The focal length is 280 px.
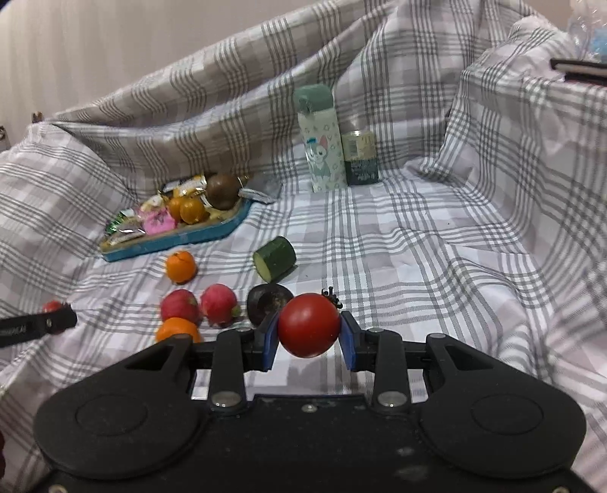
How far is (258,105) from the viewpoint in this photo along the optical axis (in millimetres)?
448

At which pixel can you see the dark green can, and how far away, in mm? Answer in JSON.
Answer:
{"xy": [359, 157], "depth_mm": 450}

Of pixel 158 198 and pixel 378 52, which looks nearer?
pixel 378 52

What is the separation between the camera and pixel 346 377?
0.614 ft

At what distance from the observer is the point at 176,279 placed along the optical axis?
319 mm

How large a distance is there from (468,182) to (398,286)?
0.25m

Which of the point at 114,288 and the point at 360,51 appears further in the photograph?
the point at 360,51

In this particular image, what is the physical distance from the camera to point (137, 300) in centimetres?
30.7

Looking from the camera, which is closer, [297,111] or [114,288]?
[114,288]

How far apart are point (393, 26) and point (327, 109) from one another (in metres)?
0.19

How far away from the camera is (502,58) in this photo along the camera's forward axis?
239 mm

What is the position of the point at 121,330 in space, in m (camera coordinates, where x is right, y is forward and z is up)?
(-0.220, 0.267, -0.093)

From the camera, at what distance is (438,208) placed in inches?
13.94

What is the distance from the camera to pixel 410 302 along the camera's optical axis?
0.765 feet

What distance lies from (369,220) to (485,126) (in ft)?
0.69

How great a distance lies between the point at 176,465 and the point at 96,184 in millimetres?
664

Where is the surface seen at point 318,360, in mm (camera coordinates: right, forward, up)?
(6, 204, -84)

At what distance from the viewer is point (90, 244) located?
1.431 feet

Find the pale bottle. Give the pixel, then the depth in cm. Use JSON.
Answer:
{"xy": [323, 140], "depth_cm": 42.8}
